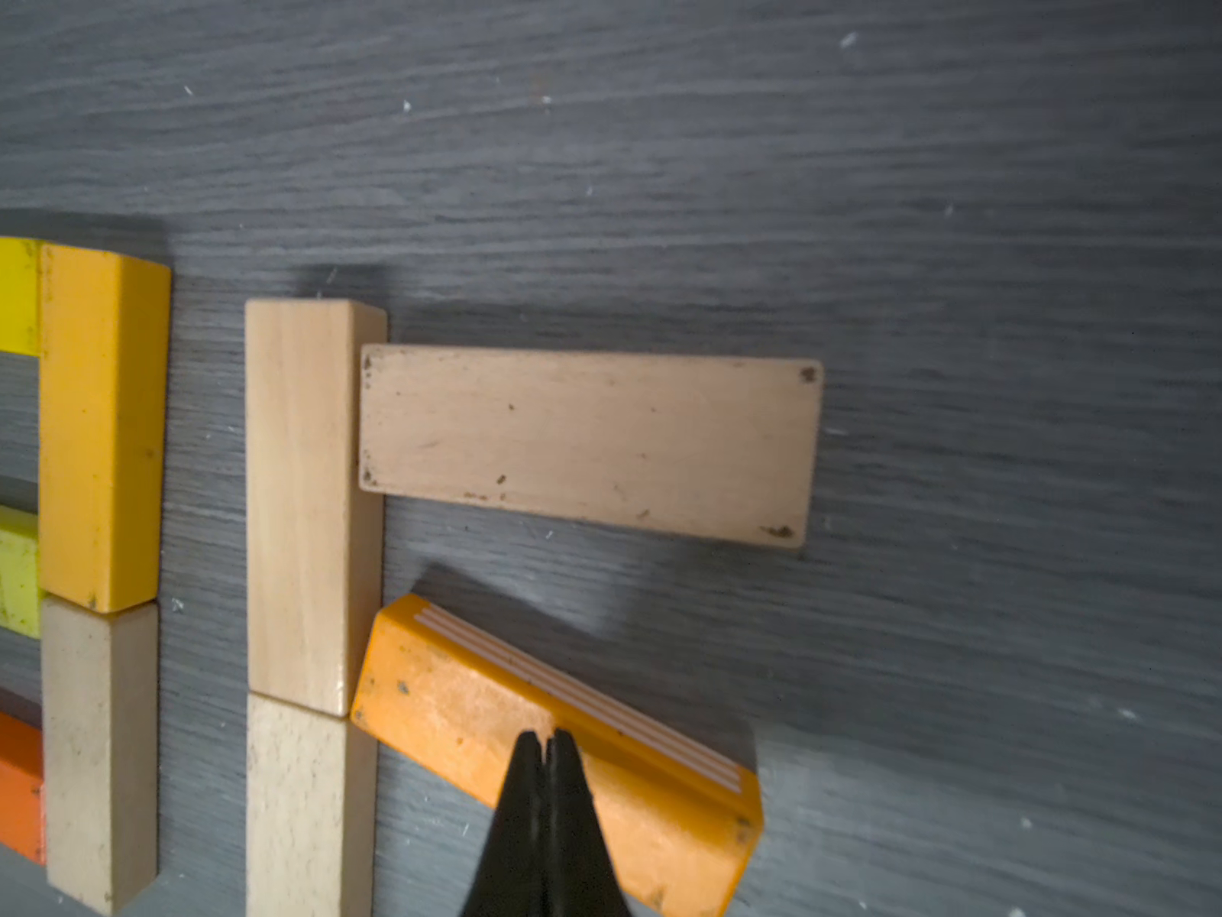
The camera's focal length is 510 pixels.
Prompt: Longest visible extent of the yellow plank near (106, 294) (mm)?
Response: 90 mm

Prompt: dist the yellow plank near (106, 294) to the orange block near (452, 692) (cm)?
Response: 13 cm

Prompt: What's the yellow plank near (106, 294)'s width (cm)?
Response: 3 cm

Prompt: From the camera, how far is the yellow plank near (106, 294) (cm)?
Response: 13 cm

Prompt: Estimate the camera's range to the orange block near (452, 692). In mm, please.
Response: 112 mm

